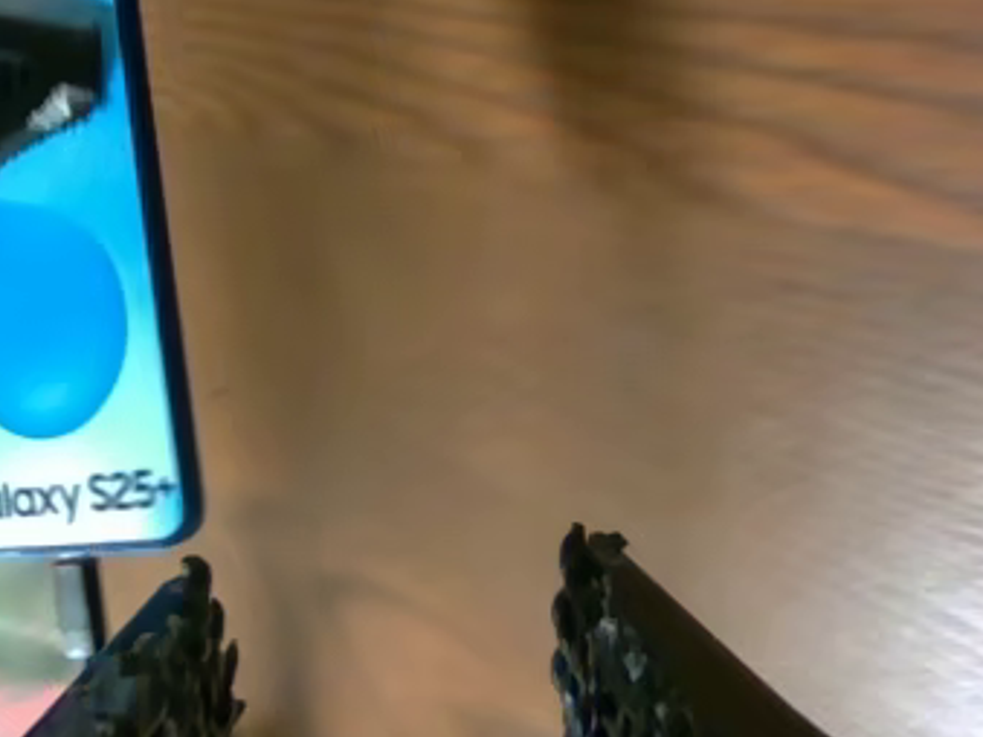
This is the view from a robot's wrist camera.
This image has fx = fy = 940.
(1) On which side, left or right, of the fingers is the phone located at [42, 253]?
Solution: left
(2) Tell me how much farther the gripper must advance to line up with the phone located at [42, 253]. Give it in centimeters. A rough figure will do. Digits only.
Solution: 14
